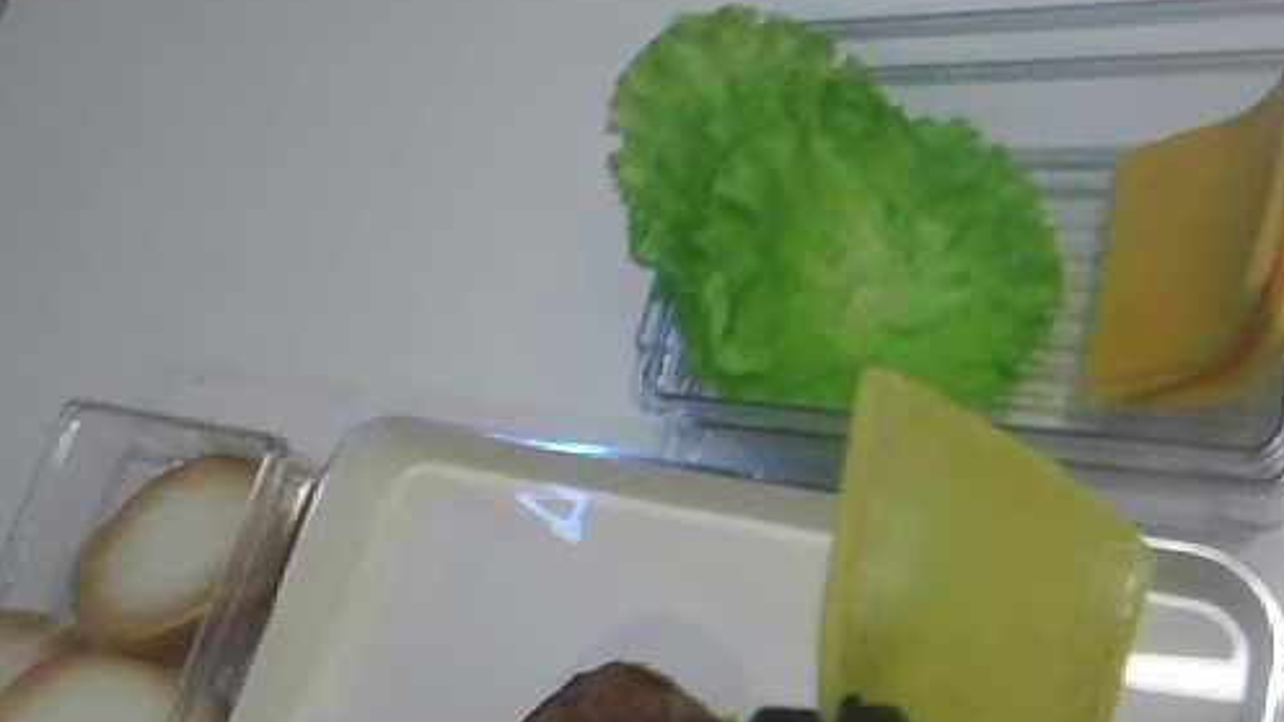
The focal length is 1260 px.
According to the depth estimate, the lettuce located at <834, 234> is 0.41 meters from the camera.
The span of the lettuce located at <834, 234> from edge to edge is 0.14 meters.
